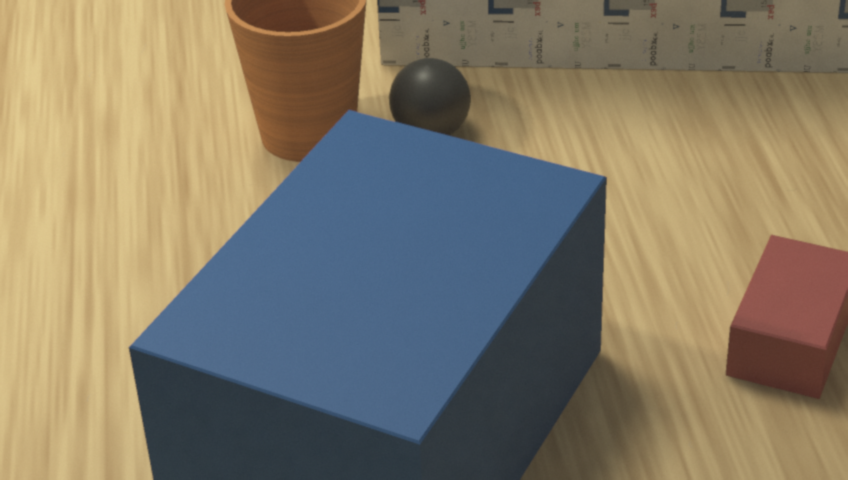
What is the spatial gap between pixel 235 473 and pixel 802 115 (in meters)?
0.378

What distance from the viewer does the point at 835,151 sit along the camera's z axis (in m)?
0.852

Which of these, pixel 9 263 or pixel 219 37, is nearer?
pixel 9 263

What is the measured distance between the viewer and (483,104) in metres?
0.894

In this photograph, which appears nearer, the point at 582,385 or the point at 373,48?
the point at 582,385

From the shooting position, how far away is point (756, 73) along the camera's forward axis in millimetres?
907

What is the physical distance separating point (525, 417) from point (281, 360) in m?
0.110

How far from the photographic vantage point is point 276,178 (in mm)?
851

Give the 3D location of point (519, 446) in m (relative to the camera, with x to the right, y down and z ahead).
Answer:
(0.036, 0.078, 0.677)

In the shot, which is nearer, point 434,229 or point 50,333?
point 434,229

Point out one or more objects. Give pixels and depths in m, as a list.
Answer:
- cup (298, 67): 0.818 m
- ball (430, 96): 0.844 m

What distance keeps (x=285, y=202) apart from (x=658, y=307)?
0.593 feet

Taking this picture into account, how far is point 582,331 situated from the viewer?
0.714m

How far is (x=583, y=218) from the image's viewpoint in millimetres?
676

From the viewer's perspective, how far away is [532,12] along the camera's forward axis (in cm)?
89.8

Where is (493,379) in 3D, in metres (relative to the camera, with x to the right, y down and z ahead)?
(0.025, 0.049, 0.630)

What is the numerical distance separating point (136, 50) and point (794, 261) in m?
0.383

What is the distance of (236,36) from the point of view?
825 mm
